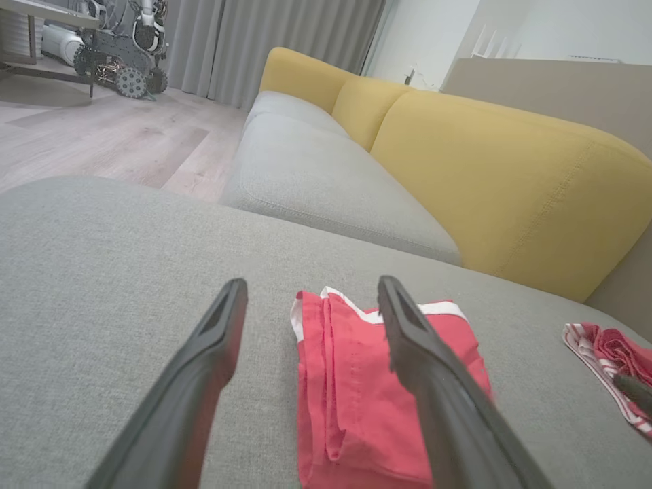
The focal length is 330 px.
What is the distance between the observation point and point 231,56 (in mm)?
3274

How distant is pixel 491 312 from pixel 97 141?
5.661ft

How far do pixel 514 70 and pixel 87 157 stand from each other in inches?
68.65

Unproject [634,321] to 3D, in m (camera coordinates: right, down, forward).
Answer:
(0.694, 0.173, 0.745)

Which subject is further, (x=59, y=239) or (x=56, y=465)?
(x=59, y=239)

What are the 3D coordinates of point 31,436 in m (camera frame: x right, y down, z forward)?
(-0.154, 0.100, 0.156)

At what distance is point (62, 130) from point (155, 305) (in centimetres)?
169.0

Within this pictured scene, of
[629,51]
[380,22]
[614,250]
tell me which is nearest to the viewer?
[614,250]

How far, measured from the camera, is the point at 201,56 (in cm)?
323.0

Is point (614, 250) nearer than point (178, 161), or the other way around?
point (614, 250)

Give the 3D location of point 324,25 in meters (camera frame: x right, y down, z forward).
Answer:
(-0.018, -2.131, 3.288)

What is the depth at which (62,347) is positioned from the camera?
0.201 metres

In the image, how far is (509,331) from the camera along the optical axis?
1.341 feet

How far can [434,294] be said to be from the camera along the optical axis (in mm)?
426

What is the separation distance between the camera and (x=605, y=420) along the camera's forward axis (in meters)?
0.328

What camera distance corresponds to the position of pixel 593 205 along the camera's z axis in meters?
0.695

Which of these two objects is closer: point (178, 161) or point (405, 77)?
point (178, 161)

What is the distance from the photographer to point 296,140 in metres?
1.103

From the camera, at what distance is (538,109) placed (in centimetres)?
119.0

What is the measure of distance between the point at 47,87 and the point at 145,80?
28.15 inches

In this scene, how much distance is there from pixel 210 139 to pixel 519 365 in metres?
2.169

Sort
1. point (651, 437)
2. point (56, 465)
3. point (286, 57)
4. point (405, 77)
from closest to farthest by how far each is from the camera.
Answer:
1. point (56, 465)
2. point (651, 437)
3. point (405, 77)
4. point (286, 57)

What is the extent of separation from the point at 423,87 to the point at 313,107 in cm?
76.9
